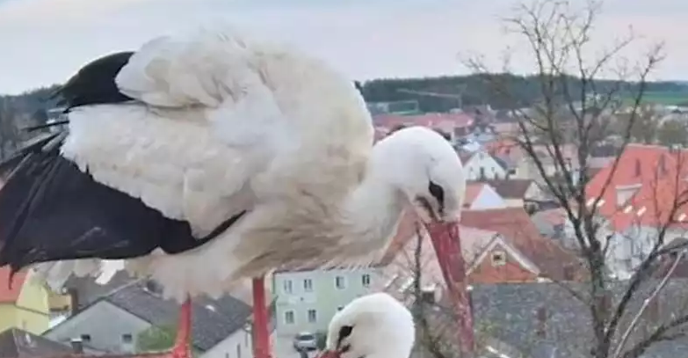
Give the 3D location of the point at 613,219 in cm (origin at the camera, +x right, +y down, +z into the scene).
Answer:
(74, 11, 322)

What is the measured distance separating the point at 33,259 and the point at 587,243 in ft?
6.49

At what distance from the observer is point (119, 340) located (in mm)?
2260

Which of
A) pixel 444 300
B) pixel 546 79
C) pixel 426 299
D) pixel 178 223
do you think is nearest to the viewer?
pixel 178 223

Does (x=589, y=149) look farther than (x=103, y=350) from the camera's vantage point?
Yes

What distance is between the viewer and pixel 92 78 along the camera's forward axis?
4.71 ft

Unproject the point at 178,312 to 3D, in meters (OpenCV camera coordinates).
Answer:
(-0.22, 0.18, 1.62)

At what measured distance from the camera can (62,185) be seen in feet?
4.60

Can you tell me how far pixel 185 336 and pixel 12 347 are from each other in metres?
0.39

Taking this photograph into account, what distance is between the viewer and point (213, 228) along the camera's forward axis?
1.40 m

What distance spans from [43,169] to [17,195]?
44 mm

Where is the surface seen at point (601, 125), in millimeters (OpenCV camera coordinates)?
(692, -144, 3158)

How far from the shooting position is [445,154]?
1.36m

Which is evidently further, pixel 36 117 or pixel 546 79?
pixel 546 79

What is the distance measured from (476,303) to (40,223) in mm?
1242

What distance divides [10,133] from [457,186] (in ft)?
2.01

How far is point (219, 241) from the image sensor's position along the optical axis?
4.68 ft

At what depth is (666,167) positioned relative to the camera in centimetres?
315

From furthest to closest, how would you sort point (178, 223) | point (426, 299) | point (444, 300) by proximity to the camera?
point (426, 299)
point (444, 300)
point (178, 223)

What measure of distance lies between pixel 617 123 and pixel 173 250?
1994mm

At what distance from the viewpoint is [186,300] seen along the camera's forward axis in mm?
1527

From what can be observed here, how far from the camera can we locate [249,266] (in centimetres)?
148

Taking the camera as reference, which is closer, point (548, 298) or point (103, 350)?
point (103, 350)
